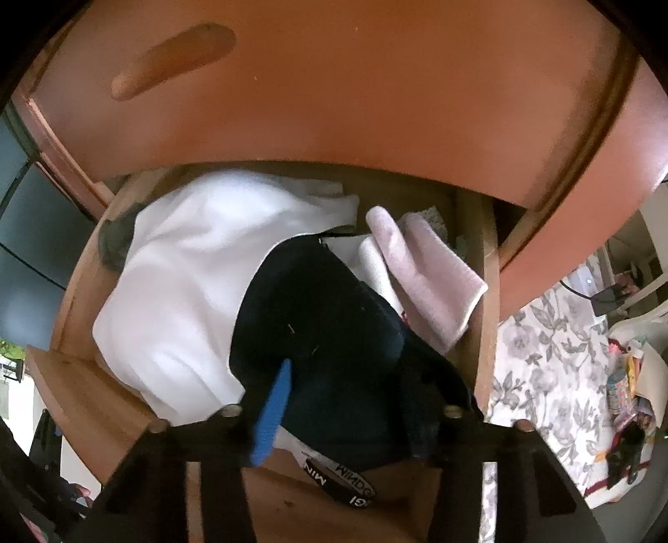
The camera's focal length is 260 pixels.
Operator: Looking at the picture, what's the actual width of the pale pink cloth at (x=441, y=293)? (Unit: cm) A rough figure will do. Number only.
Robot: 4
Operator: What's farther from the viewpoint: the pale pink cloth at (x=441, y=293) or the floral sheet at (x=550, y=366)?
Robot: floral sheet
